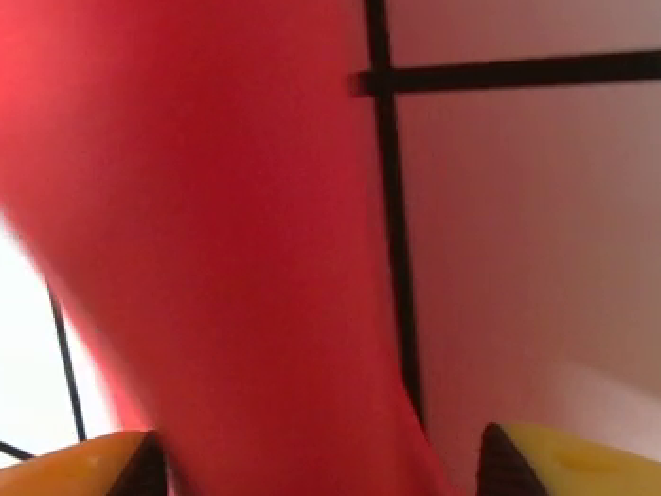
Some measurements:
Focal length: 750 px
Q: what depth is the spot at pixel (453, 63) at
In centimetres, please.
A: 10.7 cm
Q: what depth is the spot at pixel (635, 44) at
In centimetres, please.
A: 9.3 cm
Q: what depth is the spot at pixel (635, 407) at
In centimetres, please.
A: 10.8 cm
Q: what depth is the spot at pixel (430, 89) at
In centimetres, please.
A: 11.1 cm
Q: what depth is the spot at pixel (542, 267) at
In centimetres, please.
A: 10.9 cm
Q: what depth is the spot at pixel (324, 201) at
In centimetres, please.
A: 11.5 cm
